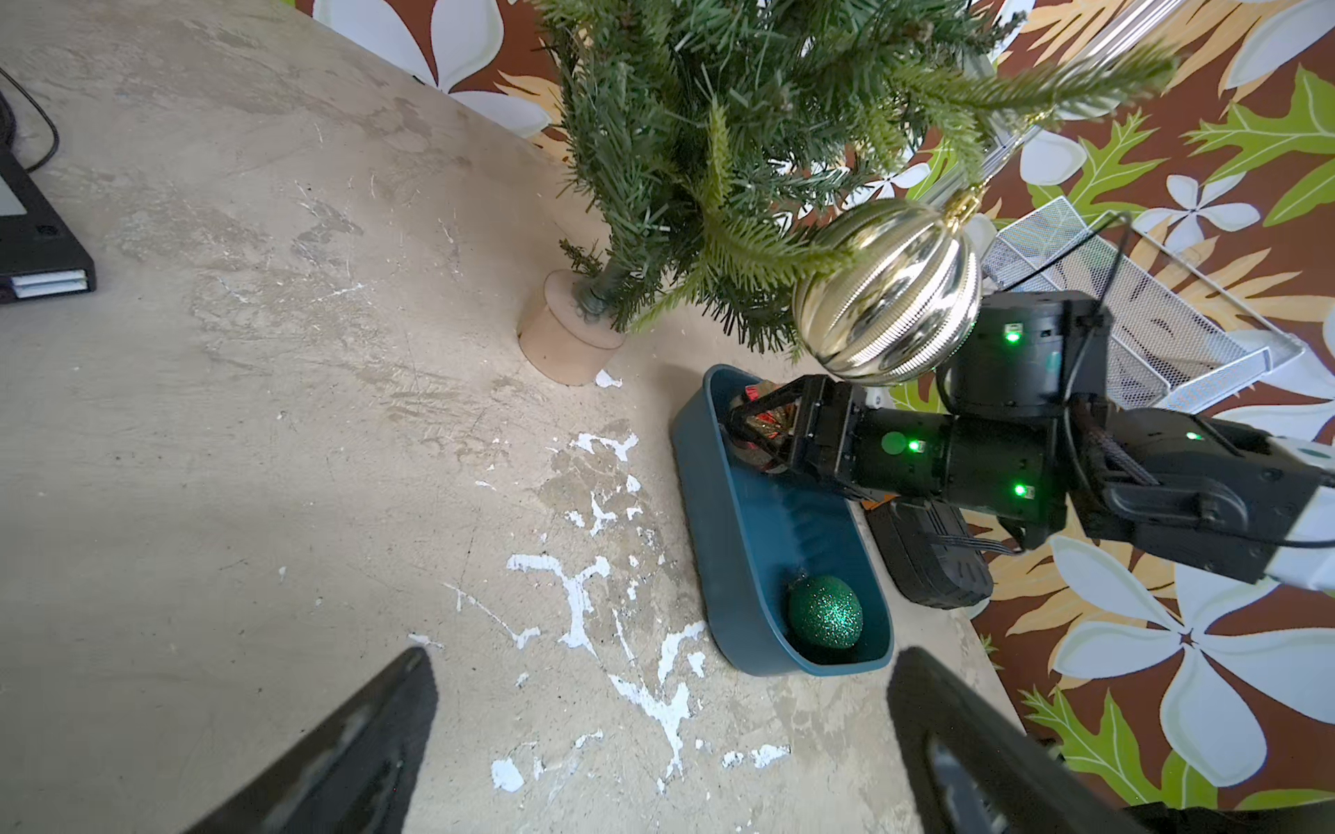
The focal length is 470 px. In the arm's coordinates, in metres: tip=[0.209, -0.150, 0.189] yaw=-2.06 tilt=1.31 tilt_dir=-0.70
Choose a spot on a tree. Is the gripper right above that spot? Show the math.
Tree: at (772, 105)
Going straight down, the gripper lands at: (402, 788)
Error right in the picture: about -0.003 m
Error up in the picture: about 0.161 m
Picture right, in the arm's axes = (cos(yaw), sin(yaw)) = (cos(-2.06), sin(-2.06)) = (-0.470, -0.883)
Picture up, in the arm's axes = (-sin(yaw), cos(yaw)) = (0.883, -0.470)
Move = error right * picture right + error up * picture up = -0.003 * (-0.470, -0.883) + 0.161 * (0.883, -0.470) = (0.144, -0.073) m
Target = tip + move = (0.209, -0.150) + (0.144, -0.073) = (0.353, -0.223) m
Length of the move = sqrt(0.144^2 + (-0.073)^2) = 0.161 m
Lined up (within 0.02 m)? 0.161 >= 0.02, so no
